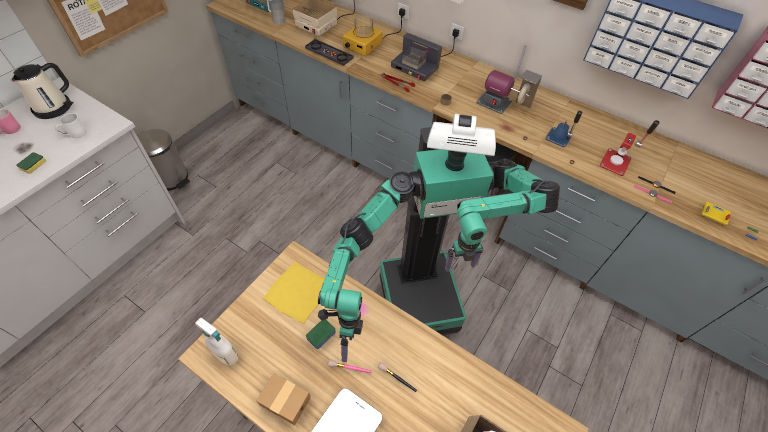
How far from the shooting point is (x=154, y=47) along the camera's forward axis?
9.282ft

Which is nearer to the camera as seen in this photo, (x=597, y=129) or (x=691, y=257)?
(x=691, y=257)

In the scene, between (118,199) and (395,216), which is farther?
(395,216)

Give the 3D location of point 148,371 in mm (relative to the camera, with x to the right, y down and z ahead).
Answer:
(-1275, 842, 2406)

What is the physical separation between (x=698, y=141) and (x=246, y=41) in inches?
109.42

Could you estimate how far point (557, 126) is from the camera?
89.39 inches

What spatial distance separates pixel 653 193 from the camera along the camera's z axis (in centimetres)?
209.9

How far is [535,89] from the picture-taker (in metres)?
2.360

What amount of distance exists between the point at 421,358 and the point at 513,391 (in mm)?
335

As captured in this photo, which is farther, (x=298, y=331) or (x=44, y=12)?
(x=44, y=12)

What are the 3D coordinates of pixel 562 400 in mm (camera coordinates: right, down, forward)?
(958, 990, 2386)

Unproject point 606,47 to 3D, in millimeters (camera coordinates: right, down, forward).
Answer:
(1035, -784, 2068)

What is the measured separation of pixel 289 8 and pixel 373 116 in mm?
978

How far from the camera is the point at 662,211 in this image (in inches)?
80.78

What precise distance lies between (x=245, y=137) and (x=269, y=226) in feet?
2.970

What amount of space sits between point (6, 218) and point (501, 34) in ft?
8.602

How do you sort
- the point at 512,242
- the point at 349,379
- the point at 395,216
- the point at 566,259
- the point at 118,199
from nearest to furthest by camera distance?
the point at 349,379 → the point at 118,199 → the point at 566,259 → the point at 512,242 → the point at 395,216

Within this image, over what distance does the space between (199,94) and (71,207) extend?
4.581 feet

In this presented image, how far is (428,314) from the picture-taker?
7.860 ft

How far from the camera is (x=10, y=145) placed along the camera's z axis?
6.973 ft

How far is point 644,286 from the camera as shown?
2441mm

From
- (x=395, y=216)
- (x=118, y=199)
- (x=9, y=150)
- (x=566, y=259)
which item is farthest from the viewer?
(x=395, y=216)

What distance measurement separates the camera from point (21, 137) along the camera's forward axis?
215.9cm
